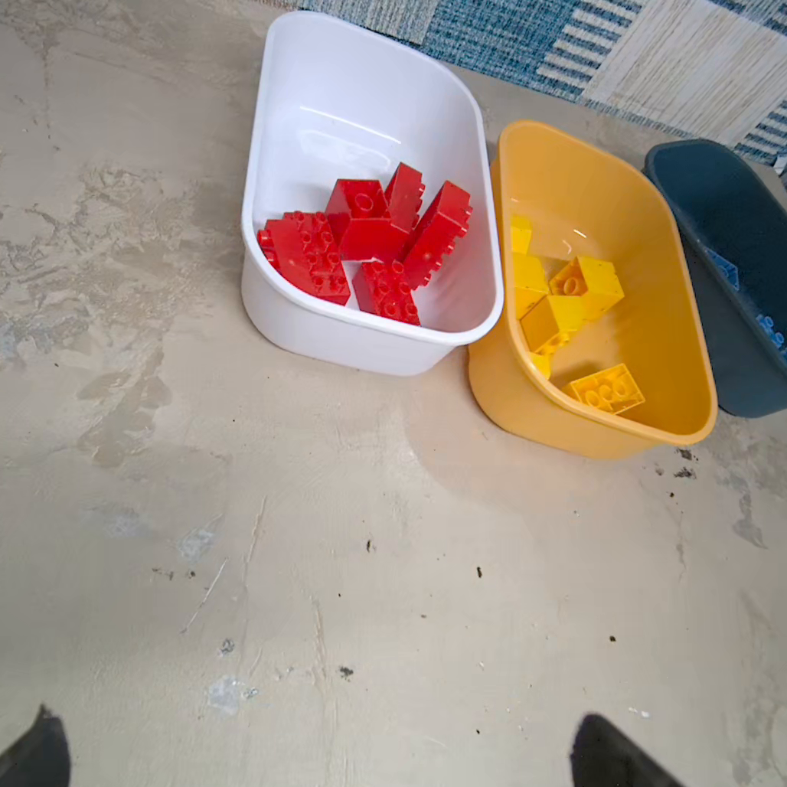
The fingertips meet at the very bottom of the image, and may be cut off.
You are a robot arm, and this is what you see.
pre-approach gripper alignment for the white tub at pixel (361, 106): right 4.0 cm, up 12.9 cm
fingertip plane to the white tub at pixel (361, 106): 42.0 cm
